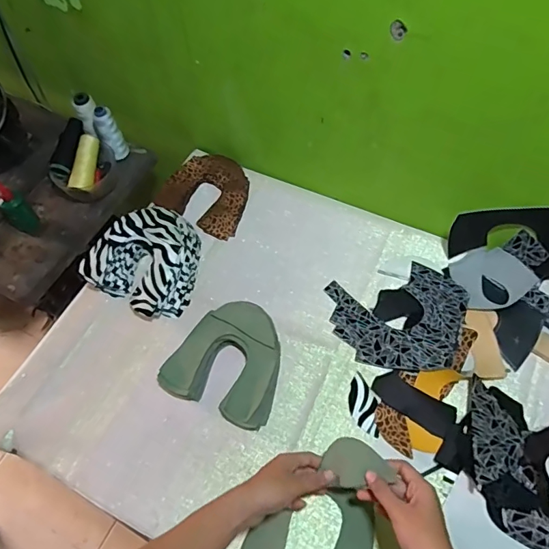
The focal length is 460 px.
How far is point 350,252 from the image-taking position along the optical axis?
78.0cm

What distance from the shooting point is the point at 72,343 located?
0.715 metres

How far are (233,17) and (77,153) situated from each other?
15.60 inches

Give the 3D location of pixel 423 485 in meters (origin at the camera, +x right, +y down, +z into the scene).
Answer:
(0.161, 0.229, 0.513)

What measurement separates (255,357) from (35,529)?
41.38 inches

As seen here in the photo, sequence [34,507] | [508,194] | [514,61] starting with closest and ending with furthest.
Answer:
[514,61] → [508,194] → [34,507]

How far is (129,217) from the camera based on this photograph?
746 mm

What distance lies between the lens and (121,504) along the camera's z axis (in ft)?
2.007

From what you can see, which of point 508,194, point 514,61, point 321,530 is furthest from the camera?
point 508,194

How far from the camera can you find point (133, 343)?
0.719 meters

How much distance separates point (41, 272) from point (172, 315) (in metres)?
0.266

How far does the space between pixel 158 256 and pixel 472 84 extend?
19.76 inches

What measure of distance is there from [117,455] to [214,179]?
48.9 cm

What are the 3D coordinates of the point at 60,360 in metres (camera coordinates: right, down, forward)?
(-0.330, 0.133, 0.702)

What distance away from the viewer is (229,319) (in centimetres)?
69.5

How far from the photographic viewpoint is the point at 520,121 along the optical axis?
1.882 ft

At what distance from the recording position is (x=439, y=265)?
30.11 inches

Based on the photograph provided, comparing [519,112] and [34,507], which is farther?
[34,507]

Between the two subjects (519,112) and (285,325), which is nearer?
(519,112)

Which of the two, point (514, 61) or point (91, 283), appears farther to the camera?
point (91, 283)

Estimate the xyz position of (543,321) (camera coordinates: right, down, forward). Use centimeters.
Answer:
(39.7, 6.9, 69.7)

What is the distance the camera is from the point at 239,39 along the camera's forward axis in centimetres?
66.3

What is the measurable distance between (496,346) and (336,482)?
0.316 m
